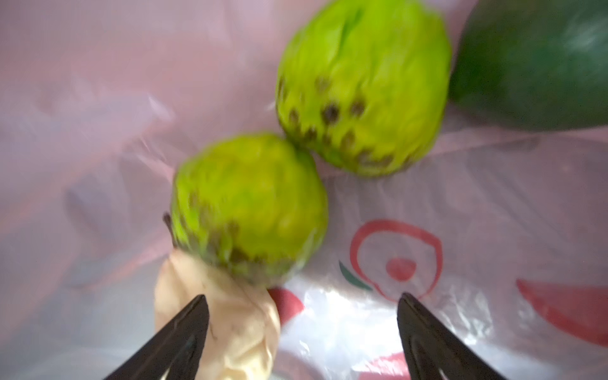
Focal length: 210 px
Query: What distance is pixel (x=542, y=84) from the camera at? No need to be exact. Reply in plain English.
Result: Relative to the camera, pixel (x=542, y=84) sits at a depth of 7 centimetres.
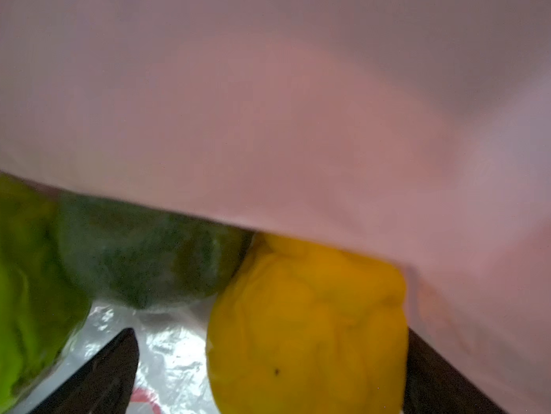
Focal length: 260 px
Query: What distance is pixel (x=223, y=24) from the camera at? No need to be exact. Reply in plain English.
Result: Relative to the camera, pixel (x=223, y=24) sits at a depth of 12 centimetres.
